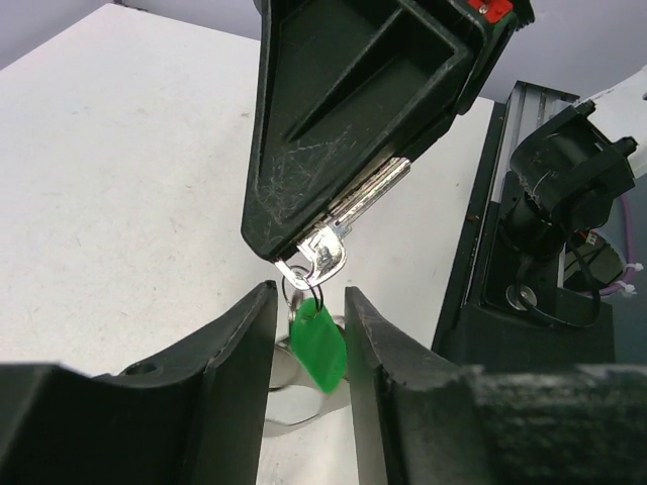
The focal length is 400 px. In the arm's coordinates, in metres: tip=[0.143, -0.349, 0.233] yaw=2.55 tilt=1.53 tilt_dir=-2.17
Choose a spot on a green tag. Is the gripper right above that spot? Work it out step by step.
Green tag: at (320, 343)
Going straight down, the gripper lands at: (308, 292)
Gap right in the image ≈ 0.005 m
Gap up in the image ≈ -0.018 m
Image right, in the arm's axes = (cos(yaw), sin(yaw)) = (cos(2.55), sin(2.55)) = (-0.830, 0.558)
Image up, in the arm's axes = (-sin(yaw), cos(yaw)) = (-0.558, -0.830)
Move = gap right × image right + gap up × image up = 0.005 × (-0.830, 0.558) + (-0.018) × (-0.558, -0.830) = (0.006, 0.018) m
New position = tip + move = (0.143, -0.349) + (0.006, 0.018) = (0.149, -0.331) m
Length of the move = √(0.006² + 0.018²) = 0.019 m
Lined up (within 0.02 m)? 0.019 < 0.02, so yes
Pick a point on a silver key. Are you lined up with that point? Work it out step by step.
Silver key: at (356, 207)
Going straight down, the gripper lands at: (308, 292)
Gap right in the image ≈ 0.014 m
Gap up in the image ≈ 0.009 m
Image right, in the arm's axes = (cos(yaw), sin(yaw)) = (cos(2.55), sin(2.55)) = (-0.830, 0.558)
Image up, in the arm's axes = (-sin(yaw), cos(yaw)) = (-0.558, -0.830)
Move = gap right × image right + gap up × image up = 0.014 × (-0.830, 0.558) + 0.009 × (-0.558, -0.830) = (-0.017, 0.000) m
New position = tip + move = (0.143, -0.349) + (-0.017, 0.000) = (0.126, -0.349) m
Length of the move = √((-0.017)² + 0.000²) = 0.017 m
Lined up (within 0.02 m)? 0.017 < 0.02, so yes
